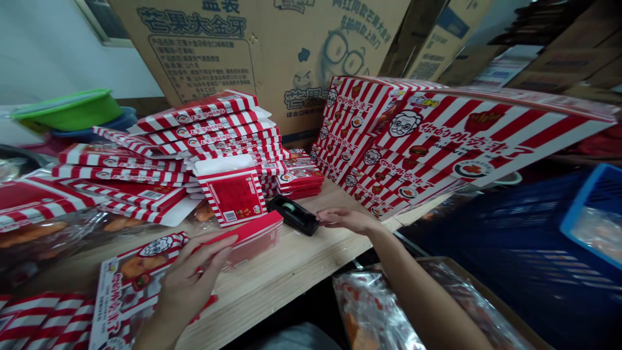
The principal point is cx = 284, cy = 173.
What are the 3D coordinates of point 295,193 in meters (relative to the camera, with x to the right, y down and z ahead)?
(0.033, 0.083, 0.480)

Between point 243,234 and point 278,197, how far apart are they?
22.3 cm

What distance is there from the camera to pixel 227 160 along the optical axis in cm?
36.7

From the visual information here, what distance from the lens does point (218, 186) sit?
0.35 metres

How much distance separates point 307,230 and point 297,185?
157mm

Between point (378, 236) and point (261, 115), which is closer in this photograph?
point (378, 236)

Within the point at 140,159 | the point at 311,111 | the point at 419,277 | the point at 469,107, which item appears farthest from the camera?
the point at 311,111

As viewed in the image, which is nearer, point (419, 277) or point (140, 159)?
point (419, 277)

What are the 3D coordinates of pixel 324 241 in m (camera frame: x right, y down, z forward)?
(0.101, 0.229, 0.391)

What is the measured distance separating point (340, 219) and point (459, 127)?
27.4cm

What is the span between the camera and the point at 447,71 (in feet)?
6.82

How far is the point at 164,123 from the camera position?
0.24 metres

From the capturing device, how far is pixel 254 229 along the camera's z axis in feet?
0.74

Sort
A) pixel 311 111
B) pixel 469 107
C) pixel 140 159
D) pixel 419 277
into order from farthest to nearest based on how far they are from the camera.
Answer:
pixel 311 111, pixel 140 159, pixel 419 277, pixel 469 107

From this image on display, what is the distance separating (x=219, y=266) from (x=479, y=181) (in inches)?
16.12

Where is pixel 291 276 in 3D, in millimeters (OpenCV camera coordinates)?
(14, 295, 331)

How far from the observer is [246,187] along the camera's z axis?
0.38 m

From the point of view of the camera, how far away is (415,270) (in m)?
0.24

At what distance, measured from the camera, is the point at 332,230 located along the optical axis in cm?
41.6

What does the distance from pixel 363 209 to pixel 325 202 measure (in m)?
0.13

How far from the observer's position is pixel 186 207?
1.337ft

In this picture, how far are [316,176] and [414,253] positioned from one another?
28.38 inches
